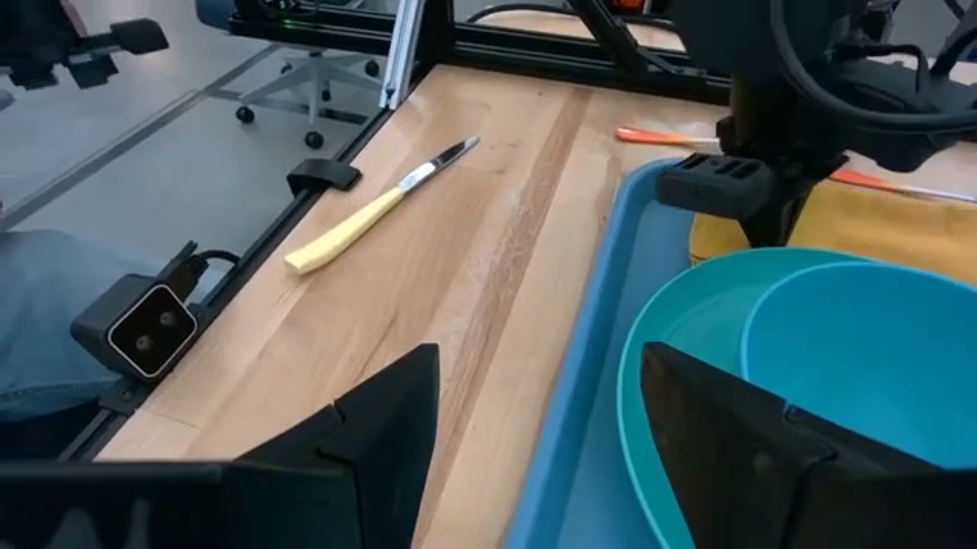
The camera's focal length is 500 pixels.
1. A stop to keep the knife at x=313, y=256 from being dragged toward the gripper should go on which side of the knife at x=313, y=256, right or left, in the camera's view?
Right
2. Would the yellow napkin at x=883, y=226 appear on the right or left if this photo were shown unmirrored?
Right
